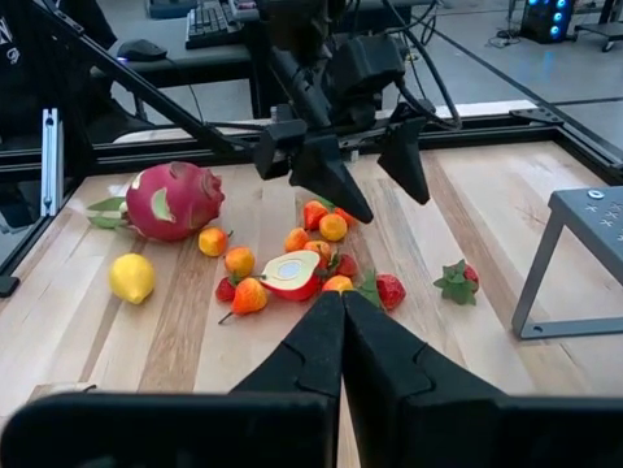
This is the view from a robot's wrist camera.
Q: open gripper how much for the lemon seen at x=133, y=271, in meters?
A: Roughly 0.041 meters.
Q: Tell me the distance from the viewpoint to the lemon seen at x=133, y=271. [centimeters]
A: Maybe 40.3 centimeters.
